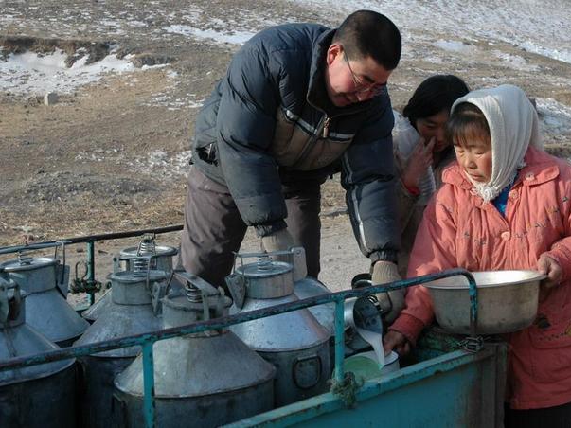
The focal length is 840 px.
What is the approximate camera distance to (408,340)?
2.87 m

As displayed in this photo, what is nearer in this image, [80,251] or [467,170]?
[467,170]

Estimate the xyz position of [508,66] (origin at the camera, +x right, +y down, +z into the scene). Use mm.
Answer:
(7702, -5075, 28848)

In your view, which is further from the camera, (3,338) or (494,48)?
(494,48)

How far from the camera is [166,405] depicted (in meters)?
2.14

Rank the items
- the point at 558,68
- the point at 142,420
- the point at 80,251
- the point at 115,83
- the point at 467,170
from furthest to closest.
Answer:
the point at 558,68 > the point at 115,83 > the point at 80,251 > the point at 467,170 > the point at 142,420

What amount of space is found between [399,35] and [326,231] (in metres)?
6.13

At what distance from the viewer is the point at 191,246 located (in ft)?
12.6

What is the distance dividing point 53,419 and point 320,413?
2.34 ft

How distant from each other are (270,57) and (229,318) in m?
1.30

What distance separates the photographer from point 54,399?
7.34 feet

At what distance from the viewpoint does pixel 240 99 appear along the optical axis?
3.08 meters

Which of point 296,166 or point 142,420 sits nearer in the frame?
point 142,420

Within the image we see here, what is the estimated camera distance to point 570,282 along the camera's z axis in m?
2.79

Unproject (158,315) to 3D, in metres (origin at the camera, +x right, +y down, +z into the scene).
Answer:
(-0.39, 0.31, 2.58)

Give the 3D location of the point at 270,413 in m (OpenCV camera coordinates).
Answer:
(-0.04, 0.51, 2.13)

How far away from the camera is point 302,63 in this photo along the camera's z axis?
3.07 meters

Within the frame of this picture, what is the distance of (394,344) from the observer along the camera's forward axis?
284cm

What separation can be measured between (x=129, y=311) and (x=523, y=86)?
23405mm

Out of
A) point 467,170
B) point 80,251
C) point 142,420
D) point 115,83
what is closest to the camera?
point 142,420

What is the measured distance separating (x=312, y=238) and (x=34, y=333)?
6.09ft

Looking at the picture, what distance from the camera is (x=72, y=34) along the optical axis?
965 inches

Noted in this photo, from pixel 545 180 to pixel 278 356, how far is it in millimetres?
1053
